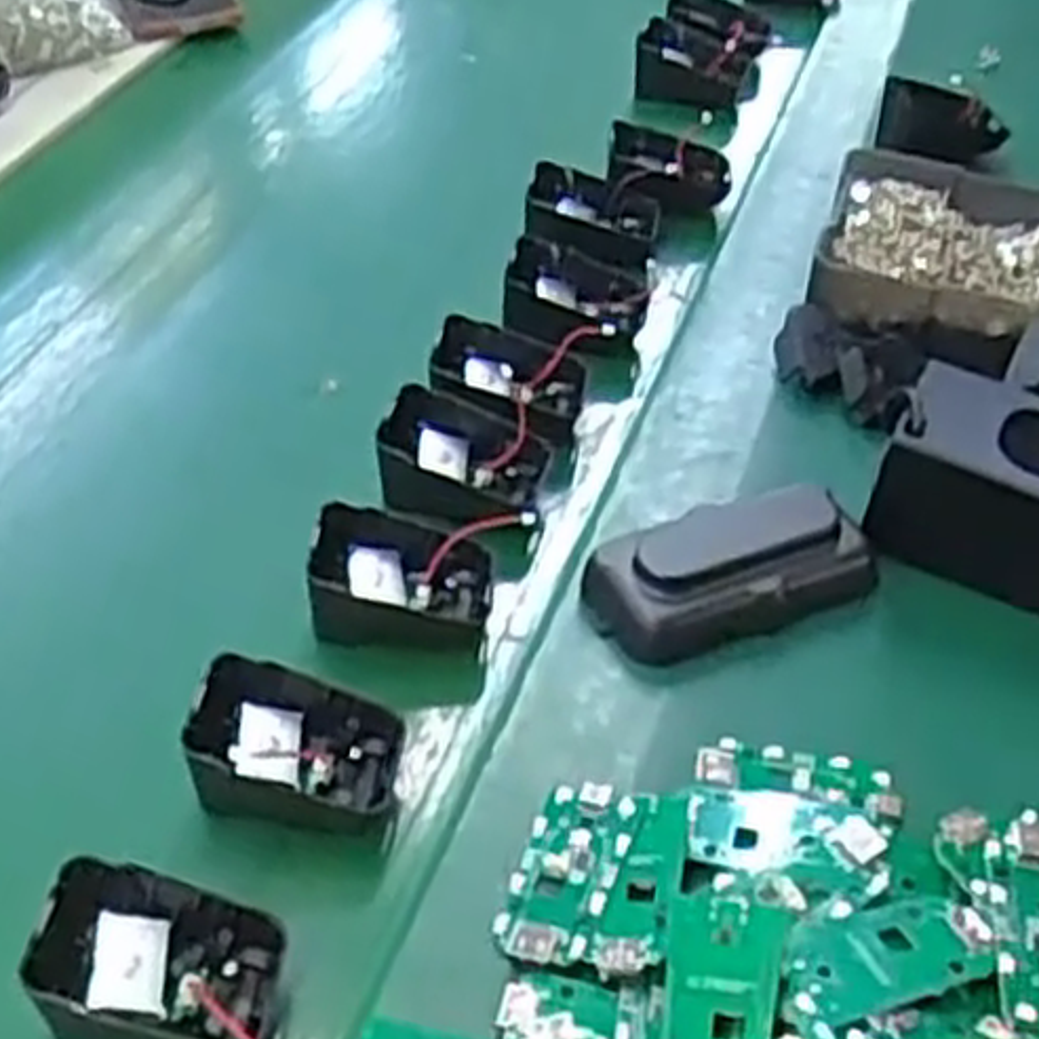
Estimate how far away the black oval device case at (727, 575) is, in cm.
53.5
